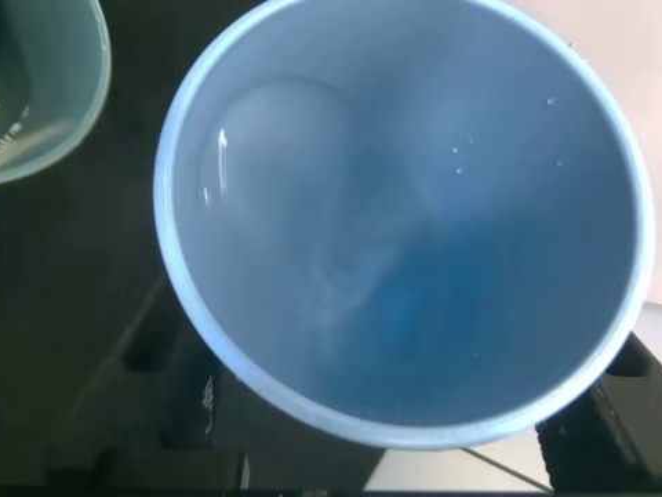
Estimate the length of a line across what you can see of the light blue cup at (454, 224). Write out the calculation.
True size ≈ 8.2 cm
Edge pixels: (156, 224), (651, 224)
Size in the image = 651 − 156 = 495 px
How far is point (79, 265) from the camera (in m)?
0.221
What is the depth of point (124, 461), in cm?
6.3
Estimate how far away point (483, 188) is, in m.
0.114
